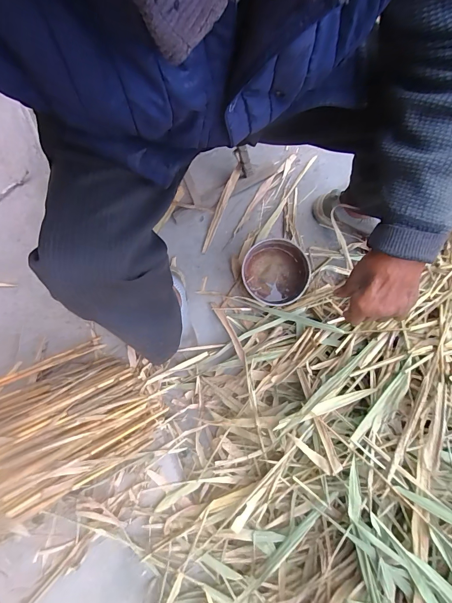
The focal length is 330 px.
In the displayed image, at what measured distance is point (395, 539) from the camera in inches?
23.62

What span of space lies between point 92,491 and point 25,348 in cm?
36.6

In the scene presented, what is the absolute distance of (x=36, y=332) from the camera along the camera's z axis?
2.670ft

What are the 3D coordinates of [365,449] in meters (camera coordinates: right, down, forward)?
(0.277, 0.292, 0.652)

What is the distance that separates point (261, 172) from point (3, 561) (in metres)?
1.093

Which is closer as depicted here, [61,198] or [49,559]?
[61,198]

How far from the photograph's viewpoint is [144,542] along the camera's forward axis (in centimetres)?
71.4

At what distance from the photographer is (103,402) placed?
2.227 feet

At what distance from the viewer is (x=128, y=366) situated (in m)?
0.750

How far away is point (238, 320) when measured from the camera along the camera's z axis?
2.769 ft

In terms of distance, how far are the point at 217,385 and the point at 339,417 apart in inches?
11.17

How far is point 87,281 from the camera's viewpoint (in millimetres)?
361

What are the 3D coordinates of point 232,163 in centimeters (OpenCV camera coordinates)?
(1.7, -36.2, 86.3)

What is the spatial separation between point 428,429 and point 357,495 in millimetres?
191

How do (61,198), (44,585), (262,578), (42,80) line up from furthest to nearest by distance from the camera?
1. (44,585)
2. (262,578)
3. (61,198)
4. (42,80)

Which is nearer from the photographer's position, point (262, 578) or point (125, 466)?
point (262, 578)

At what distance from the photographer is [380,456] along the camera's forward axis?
2.098 ft

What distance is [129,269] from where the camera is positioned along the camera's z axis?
410mm

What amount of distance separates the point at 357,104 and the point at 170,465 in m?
0.778

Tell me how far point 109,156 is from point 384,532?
30.72 inches

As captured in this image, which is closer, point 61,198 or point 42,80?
point 42,80

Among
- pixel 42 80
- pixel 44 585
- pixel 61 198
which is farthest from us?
pixel 44 585

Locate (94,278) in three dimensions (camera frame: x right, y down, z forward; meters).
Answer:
(-0.146, -0.026, 0.364)
